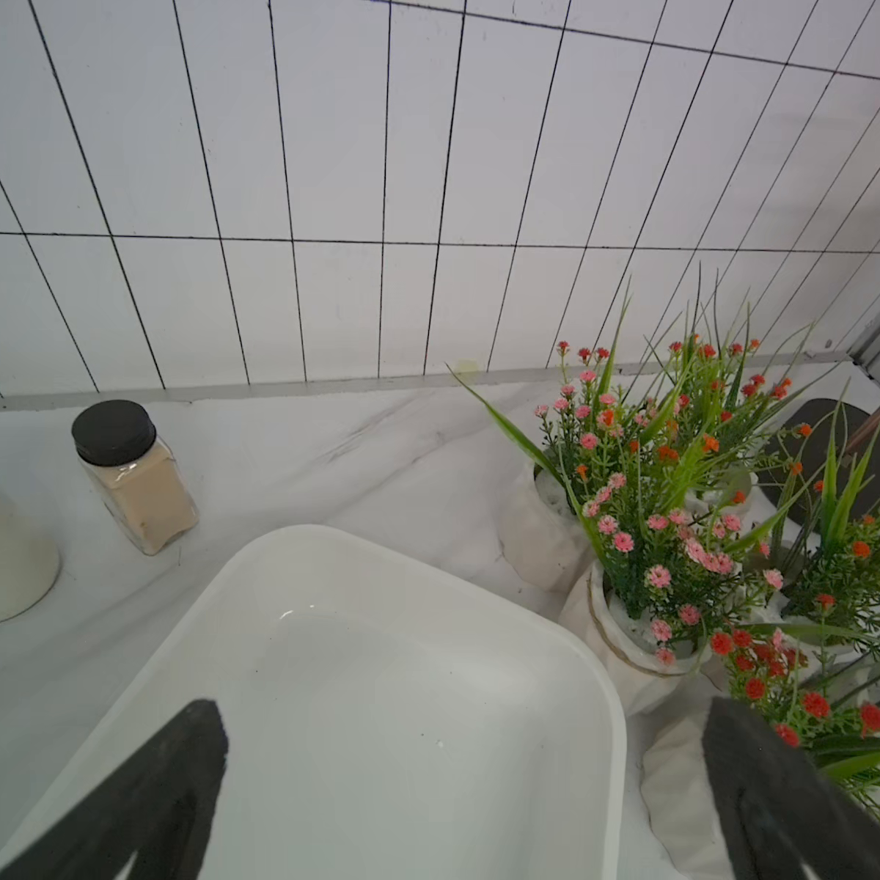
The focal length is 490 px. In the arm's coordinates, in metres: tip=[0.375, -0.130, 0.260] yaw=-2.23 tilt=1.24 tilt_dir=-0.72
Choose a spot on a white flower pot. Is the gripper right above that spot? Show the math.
White flower pot: at (642, 676)
Where the gripper would land: (375, 864)
Offset right in the image ≈ 0.145 m
Offset up in the image ≈ 0.078 m
Image right, in the arm's axes = (cos(yaw), sin(yaw)) = (cos(-2.23), sin(-2.23)) = (-0.612, -0.790)
Image up, in the arm's axes = (-sin(yaw), cos(yaw)) = (0.790, -0.612)
Move = offset right × image right + offset up × image up = 0.145 × (-0.612, -0.790) + 0.078 × (0.790, -0.612) = (-0.027, -0.162) m
Target = tip + move = (0.375, -0.130) + (-0.027, -0.162) = (0.348, -0.292) m
Length of the move = √((-0.027)² + (-0.162)²) = 0.164 m
Lined up (within 0.02 m)? 0.164 ≥ 0.02, so no
